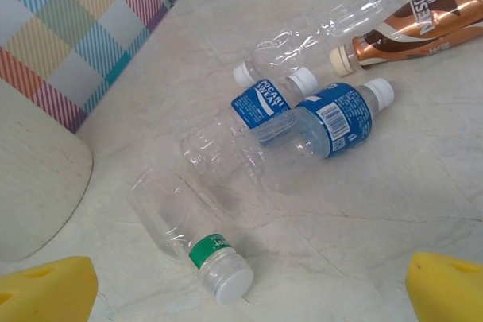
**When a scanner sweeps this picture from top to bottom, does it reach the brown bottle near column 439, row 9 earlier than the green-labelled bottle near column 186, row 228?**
Yes.

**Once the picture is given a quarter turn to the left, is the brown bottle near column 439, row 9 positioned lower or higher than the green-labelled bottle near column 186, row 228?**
Higher.

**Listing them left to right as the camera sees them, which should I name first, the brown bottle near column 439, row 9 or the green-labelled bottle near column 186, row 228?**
The green-labelled bottle.

